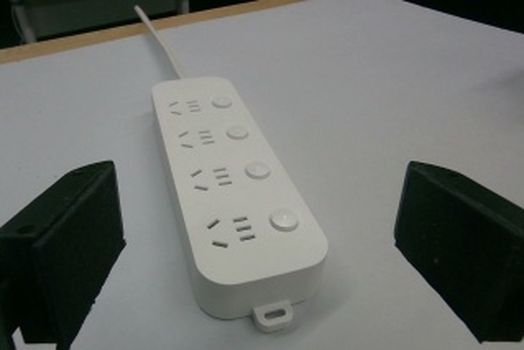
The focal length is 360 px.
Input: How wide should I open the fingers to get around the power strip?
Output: About 6.9 centimetres
